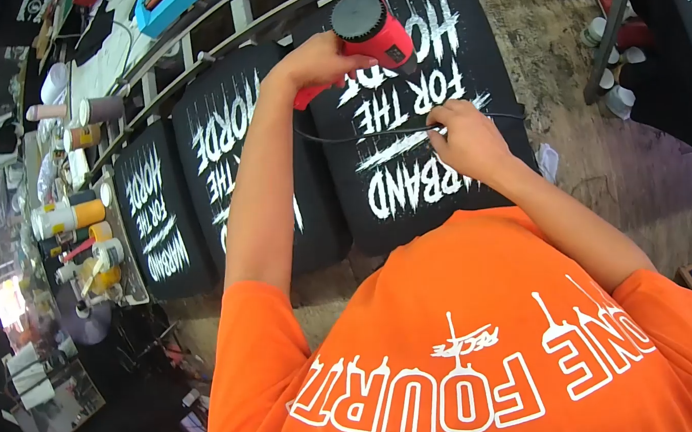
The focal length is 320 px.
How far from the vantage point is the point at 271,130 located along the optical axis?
34.2cm

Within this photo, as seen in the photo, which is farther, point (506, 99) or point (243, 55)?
point (243, 55)

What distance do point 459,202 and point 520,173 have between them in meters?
0.251

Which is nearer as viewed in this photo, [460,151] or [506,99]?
[460,151]

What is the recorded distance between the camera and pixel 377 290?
0.336m

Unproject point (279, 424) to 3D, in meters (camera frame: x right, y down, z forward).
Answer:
(-0.056, 0.152, 0.194)

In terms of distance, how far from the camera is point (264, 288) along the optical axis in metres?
0.312

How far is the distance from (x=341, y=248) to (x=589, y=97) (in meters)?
1.234

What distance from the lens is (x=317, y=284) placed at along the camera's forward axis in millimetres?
1769

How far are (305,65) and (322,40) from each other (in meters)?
0.048

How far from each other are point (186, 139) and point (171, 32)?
364mm

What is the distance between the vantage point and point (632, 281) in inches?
9.05

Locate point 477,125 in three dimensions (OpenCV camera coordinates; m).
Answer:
(0.161, -0.115, 0.360)

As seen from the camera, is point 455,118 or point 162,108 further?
point 162,108

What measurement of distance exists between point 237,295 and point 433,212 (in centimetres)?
43.2

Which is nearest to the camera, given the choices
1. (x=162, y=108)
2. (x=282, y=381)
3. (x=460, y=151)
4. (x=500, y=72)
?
(x=282, y=381)

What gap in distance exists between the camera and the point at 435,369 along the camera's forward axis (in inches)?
7.97

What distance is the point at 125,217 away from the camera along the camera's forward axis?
1.013m

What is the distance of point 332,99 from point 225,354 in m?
0.533

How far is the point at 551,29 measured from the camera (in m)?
0.982

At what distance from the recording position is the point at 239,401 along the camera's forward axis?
8.63 inches

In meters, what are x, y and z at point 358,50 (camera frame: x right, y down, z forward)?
(0.010, -0.219, 0.379)

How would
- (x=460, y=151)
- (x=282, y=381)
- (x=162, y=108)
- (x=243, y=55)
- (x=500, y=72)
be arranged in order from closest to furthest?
(x=282, y=381) → (x=460, y=151) → (x=500, y=72) → (x=243, y=55) → (x=162, y=108)
